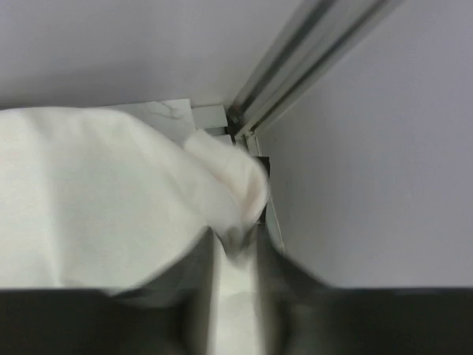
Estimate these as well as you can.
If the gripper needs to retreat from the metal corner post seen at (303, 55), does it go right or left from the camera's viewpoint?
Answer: left
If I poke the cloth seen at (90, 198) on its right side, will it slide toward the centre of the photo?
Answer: no
